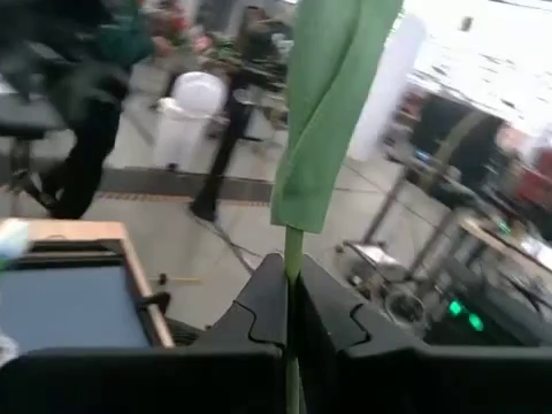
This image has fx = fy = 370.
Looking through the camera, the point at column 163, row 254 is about 2.35 m away.
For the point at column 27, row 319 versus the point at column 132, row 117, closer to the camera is the point at column 27, row 319.
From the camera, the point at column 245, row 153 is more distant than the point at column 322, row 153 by 4.71 m.
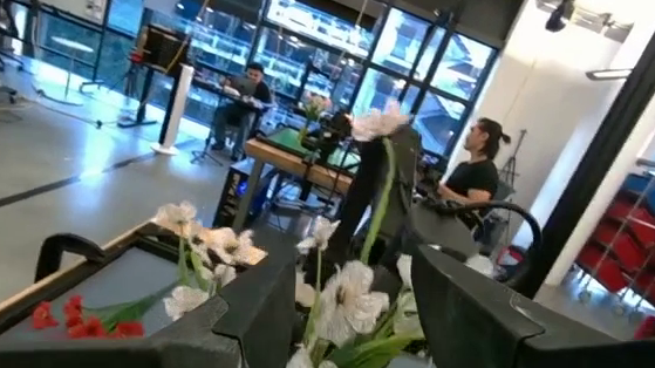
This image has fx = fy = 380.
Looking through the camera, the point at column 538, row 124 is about 4.41 m away.
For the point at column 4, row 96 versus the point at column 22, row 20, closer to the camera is the point at column 4, row 96.
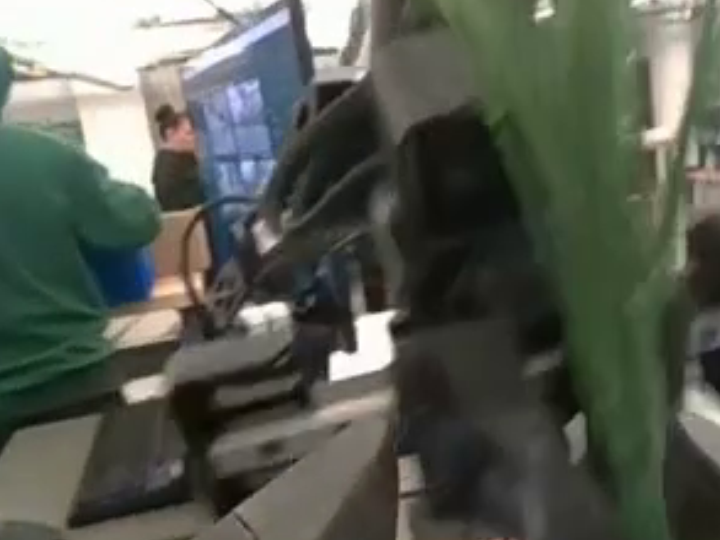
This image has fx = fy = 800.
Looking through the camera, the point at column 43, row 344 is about 1.63 m away.
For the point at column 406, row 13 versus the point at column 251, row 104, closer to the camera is the point at column 406, row 13.
